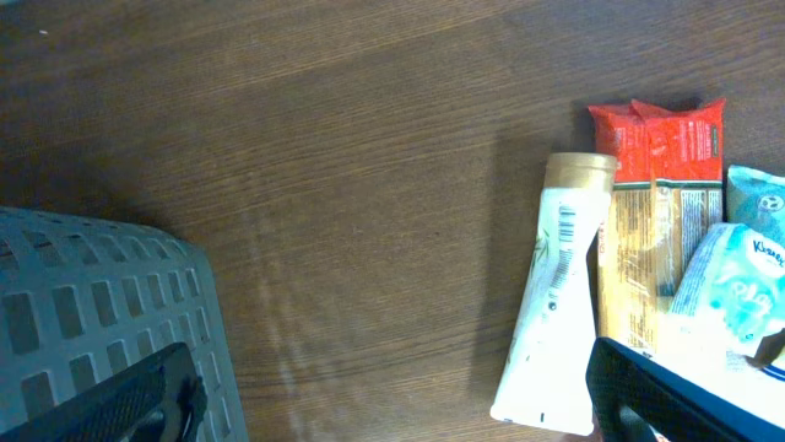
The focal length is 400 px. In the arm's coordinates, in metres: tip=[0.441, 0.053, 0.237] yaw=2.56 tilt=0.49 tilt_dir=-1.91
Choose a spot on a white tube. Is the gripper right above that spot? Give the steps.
White tube: at (543, 399)
Spot straight below the gripper: (429, 268)
Offset right in the image ≈ 0.091 m
Offset up in the image ≈ -0.097 m
Image right, in the arm's axes = (cos(yaw), sin(yaw)) = (cos(2.56), sin(2.56)) = (-0.836, 0.549)
Image up, in the arm's axes = (-sin(yaw), cos(yaw)) = (-0.549, -0.836)
Move = offset right × image right + offset up × image up = 0.091 × (-0.836, 0.549) + (-0.097) × (-0.549, -0.836) = (-0.023, 0.131) m
Goal = tip + move = (0.441, 0.053) + (-0.023, 0.131) = (0.418, 0.184) m
Distance to move = √((-0.023)² + 0.131²) = 0.133 m
Lined up (within 0.02 m)? 0.133 ≥ 0.02, so no
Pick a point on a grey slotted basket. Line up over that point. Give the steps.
Grey slotted basket: at (107, 284)
Spot straight below the gripper: (429, 268)
Offset right in the image ≈ -0.174 m
Offset up in the image ≈ 0.001 m
Image right, in the arm's axes = (cos(yaw), sin(yaw)) = (cos(2.56), sin(2.56)) = (-0.836, 0.549)
Image up, in the arm's axes = (-sin(yaw), cos(yaw)) = (-0.549, -0.836)
Move = offset right × image right + offset up × image up = -0.174 × (-0.836, 0.549) + 0.001 × (-0.549, -0.836) = (0.145, -0.096) m
Goal = tip + move = (0.441, 0.053) + (0.145, -0.096) = (0.586, -0.043) m
Distance to move = √(0.145² + (-0.096)²) = 0.174 m
Lined up before the move (within 0.02 m)? 0.174 ≥ 0.02, so no
